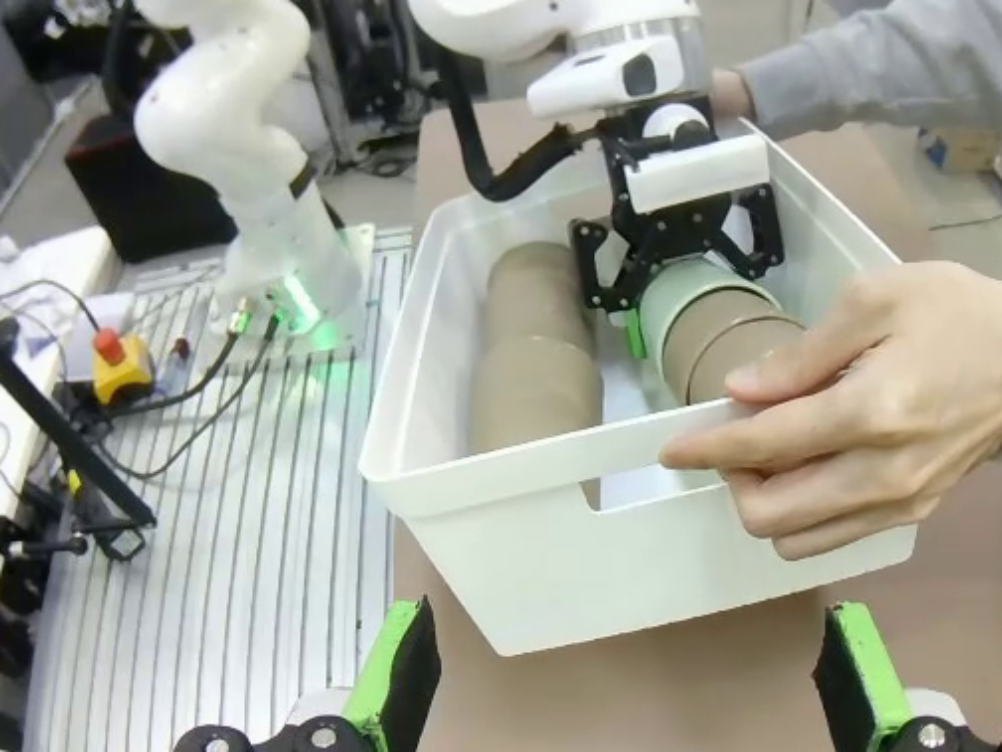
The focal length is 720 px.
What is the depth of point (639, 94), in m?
0.38
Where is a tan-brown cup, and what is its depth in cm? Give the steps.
Pixel: (758, 331)
Endpoints: (687, 392), (784, 319)
Span in the image = sqrt((784 - 687)**2 + (392 - 319)**2) = 121 px
True span ~ 6.4 cm
Depth = focal length * true span / span in the image = 720 * 6.4 / 121 = 38.1 cm
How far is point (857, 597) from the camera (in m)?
0.54
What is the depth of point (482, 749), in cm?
48.2
